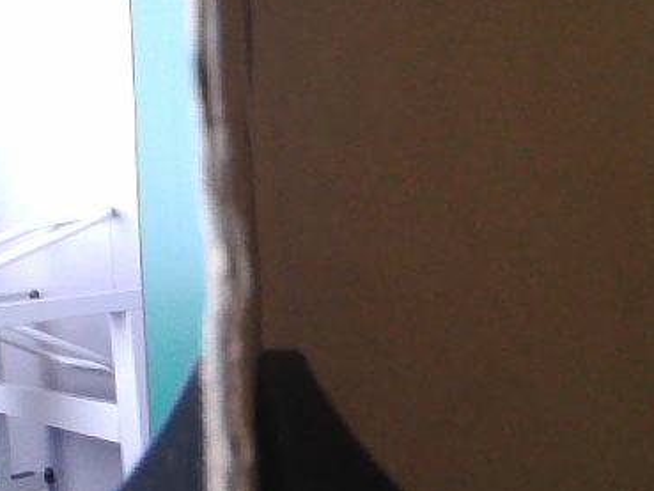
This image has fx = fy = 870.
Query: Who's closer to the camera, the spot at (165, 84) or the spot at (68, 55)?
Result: the spot at (165, 84)
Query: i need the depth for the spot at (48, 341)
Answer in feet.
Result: 6.7 feet
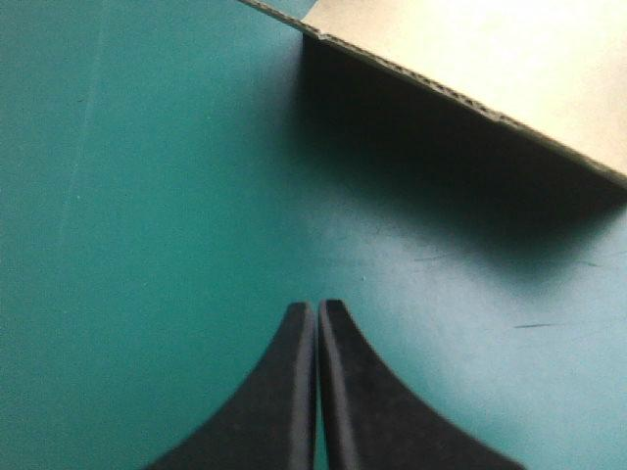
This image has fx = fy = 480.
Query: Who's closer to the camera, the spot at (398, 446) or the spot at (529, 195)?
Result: the spot at (398, 446)
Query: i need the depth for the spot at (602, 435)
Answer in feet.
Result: 0.6 feet
